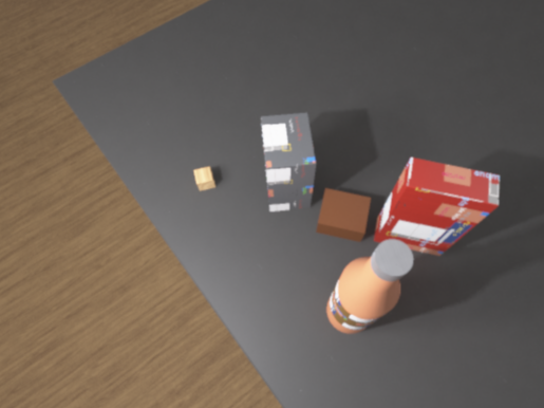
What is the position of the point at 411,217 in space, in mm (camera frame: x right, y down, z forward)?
(165, 15, 457)

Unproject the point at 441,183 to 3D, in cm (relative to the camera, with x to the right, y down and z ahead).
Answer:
(17.5, -2.1, 40.0)

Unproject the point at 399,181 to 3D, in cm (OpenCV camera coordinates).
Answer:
(14.8, -2.6, 45.0)

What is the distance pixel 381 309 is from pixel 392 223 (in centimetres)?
14.8

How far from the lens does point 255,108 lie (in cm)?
65.5

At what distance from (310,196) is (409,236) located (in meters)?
0.142

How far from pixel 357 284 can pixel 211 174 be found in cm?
29.9

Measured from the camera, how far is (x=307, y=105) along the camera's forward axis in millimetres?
655

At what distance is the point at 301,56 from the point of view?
2.297 feet

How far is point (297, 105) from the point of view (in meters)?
0.656

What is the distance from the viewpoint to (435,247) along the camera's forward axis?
51.7 cm

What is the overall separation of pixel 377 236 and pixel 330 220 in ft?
0.227

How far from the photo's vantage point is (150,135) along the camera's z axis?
2.093 ft

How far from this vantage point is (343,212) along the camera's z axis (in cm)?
53.3

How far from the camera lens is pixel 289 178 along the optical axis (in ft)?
1.606

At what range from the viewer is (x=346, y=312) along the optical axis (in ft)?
1.320

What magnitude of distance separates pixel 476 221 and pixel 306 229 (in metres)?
0.223

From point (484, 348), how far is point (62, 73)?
2043mm
